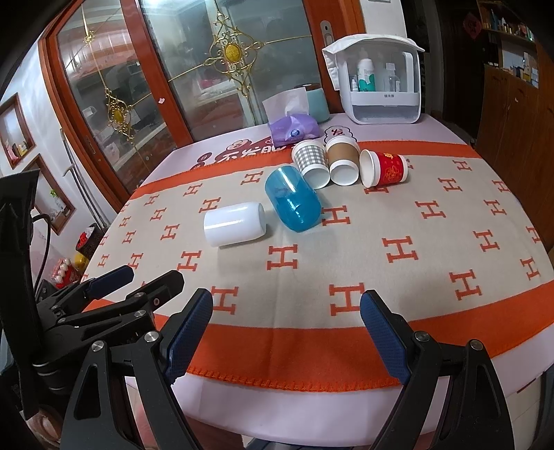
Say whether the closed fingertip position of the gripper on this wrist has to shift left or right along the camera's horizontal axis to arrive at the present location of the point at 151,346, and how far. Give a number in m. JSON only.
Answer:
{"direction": "left", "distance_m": 0.056}

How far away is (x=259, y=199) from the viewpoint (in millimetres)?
426

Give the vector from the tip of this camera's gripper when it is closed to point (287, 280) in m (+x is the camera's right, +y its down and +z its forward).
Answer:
(0.001, 0.023, 0.162)

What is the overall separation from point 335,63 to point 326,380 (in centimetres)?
82.5

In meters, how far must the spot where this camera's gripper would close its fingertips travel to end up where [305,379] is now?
0.142

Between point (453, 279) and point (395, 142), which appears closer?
point (453, 279)

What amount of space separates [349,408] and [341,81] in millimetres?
778

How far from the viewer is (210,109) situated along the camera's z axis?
0.753 meters

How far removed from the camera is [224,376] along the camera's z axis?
0.709 ft

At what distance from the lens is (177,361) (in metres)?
0.068

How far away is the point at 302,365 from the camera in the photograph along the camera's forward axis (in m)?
0.211

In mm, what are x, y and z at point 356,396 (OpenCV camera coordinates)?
(76, 171, 173)

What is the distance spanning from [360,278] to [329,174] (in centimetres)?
20.6

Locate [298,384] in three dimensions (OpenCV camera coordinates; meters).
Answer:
(0.014, 0.163, 0.197)

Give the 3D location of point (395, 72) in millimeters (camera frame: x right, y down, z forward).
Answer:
(335, -508, 436)

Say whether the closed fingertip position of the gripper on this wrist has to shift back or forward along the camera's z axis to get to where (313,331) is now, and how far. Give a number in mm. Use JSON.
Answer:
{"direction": "forward", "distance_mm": 107}

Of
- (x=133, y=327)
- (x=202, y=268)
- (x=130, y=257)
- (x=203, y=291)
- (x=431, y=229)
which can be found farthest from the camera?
(x=130, y=257)

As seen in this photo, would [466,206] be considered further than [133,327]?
Yes

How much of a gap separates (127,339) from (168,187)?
618 millimetres

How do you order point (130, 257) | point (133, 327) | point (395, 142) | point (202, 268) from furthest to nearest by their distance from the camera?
point (395, 142) → point (130, 257) → point (202, 268) → point (133, 327)

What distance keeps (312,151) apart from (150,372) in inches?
16.10

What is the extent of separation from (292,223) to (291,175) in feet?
0.264

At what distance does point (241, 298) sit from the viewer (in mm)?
287

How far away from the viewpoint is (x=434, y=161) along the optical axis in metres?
0.398

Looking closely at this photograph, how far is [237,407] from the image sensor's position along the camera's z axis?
0.187 metres

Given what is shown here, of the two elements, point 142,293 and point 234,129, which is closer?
point 142,293

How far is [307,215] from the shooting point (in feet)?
1.050
